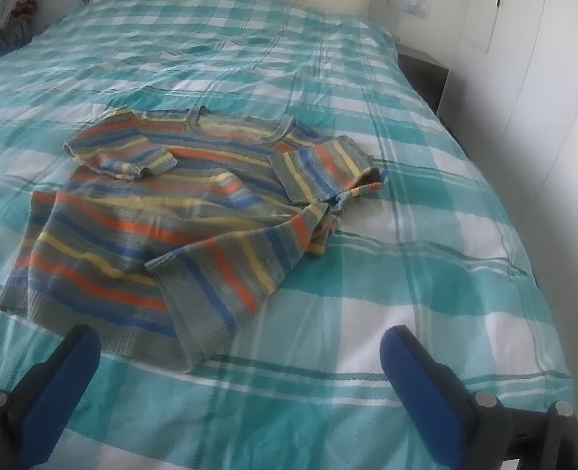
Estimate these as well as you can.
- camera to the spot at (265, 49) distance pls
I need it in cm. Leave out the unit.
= 100.7
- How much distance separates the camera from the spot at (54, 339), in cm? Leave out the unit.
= 22.0
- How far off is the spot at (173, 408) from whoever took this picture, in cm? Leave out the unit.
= 21.2
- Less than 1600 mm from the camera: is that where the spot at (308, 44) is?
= Yes
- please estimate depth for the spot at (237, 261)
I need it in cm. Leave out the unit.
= 29.5
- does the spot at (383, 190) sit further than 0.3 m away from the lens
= Yes
